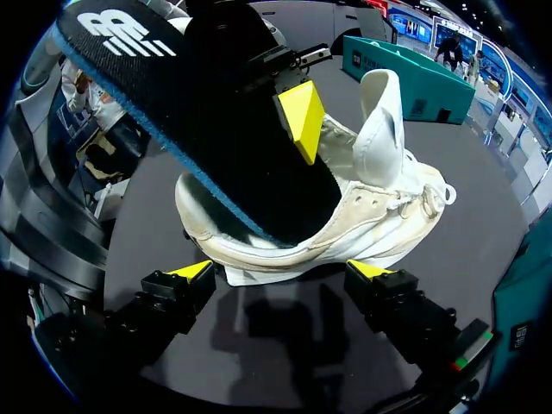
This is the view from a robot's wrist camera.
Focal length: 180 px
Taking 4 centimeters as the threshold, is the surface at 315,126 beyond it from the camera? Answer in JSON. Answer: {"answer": true}
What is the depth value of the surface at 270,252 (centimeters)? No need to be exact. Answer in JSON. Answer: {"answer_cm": 11}
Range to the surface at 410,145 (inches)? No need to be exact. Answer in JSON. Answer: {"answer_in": 11}
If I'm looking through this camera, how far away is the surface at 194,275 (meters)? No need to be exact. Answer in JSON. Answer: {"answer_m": 0.09}
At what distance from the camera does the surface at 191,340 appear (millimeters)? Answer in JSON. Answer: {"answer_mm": 140}
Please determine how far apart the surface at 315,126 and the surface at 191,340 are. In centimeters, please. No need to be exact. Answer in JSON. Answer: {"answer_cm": 23}
